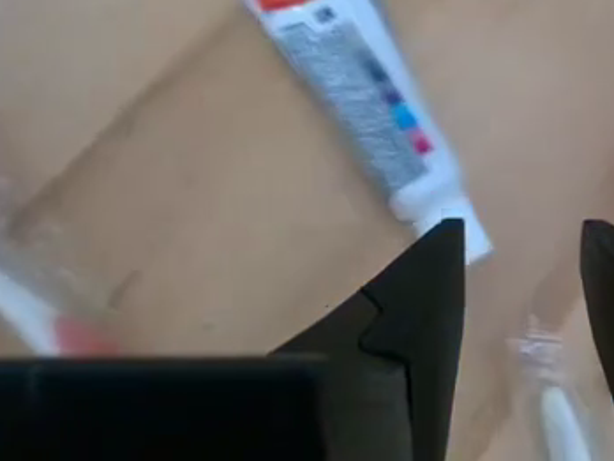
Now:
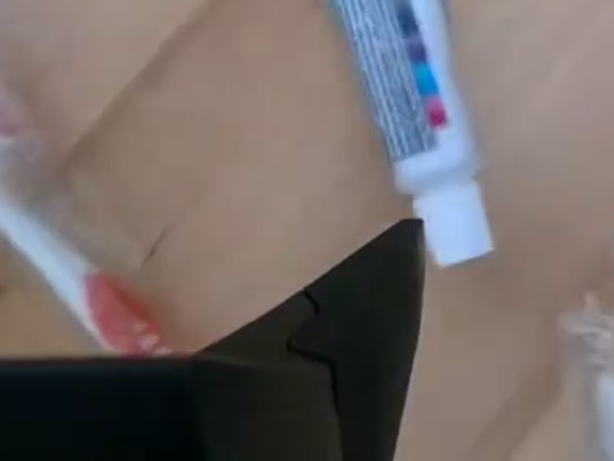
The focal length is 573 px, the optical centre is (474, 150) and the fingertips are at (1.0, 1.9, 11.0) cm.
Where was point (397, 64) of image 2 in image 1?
[375, 108]
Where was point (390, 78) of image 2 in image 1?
[370, 122]
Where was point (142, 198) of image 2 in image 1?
[110, 242]
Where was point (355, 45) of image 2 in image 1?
[329, 99]
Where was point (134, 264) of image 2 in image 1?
[100, 307]
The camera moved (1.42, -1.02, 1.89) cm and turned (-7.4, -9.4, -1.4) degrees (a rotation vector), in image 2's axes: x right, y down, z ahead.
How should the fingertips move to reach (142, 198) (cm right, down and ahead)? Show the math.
Match in image 1: (110, 242)
Lens distortion: small
With the camera's turn undone = (110, 242) rotated by (7.4, 9.4, 1.4) degrees = (232, 156)
Parallax in x = 232 - 142 = 90 px
Pixels from centre = 232 - 474 = -242 px
Depth = (focal length × move right - pixels from centre × move ahead) / parallax = (573 × 1.42 - (-242) × 1.89) / 90 = (813.66 - (-457.38)) / 90 = 1271.04 / 90 = 14.1 cm
Right of the camera = (x - centre x) × depth / focal length = (142 - 474) × 14.1 / 573 = -8.2 cm
Down from the camera = (y - centre y) × depth / focal length = (198 - 150) × 14.1 / 573 = 1.2 cm
From the fingertips = (right, down, depth) - fingertips = (-8.2, 1.2, 14.1) - (1.0, 1.9, 11.0) = (-9.2, -0.7, 3.1) cm
Would the fingertips close on that exact spot? no
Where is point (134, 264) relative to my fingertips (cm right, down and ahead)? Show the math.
Match in image 1: (100, 307)
Lens distortion: small
With the camera's turn undone = (100, 307) rotated by (7.4, 9.4, 1.4) degrees = (227, 213)
Parallax in x = 227 - 134 = 93 px
Pixels from centre = 227 - 474 = -247 px
Depth = (focal length × move right - pixels from centre × move ahead) / parallax = (573 × 1.42 - (-247) × 1.89) / 93 = (813.66 - (-466.83)) / 93 = 1280.49 / 93 = 13.8 cm
Right of the camera = (x - centre x) × depth / focal length = (134 - 474) × 13.8 / 573 = -8.2 cm
Down from the camera = (y - centre y) × depth / focal length = (264 - 150) × 13.8 / 573 = 2.7 cm
From the fingertips = (right, down, depth) - fingertips = (-8.2, 2.7, 13.8) - (1.0, 1.9, 11.0) = (-9.2, 0.8, 2.8) cm
Would the fingertips close on that exact spot? no
